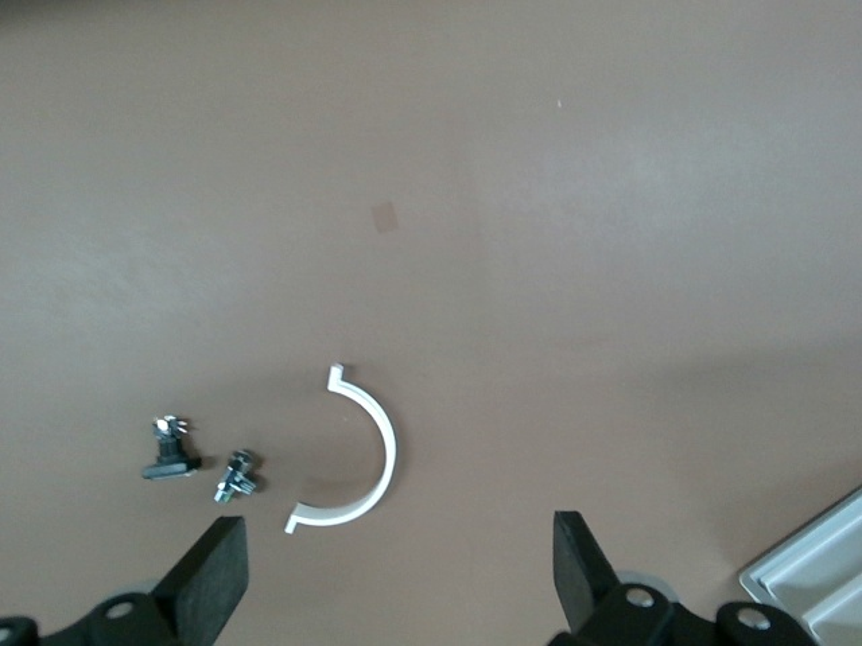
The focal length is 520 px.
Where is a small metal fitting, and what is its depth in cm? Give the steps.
Pixel: (235, 481)
Endpoints: (225, 473), (255, 487)
Apparent span = √((255 - 225)² + (487 - 473)²) = 33 px
True span ≈ 3.7 cm
Distance = focal length · true span / apparent span = 520 · 3.7 / 33 = 58.3 cm
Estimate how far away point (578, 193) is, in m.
0.547
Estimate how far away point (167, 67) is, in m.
0.542
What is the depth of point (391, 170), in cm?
54.8
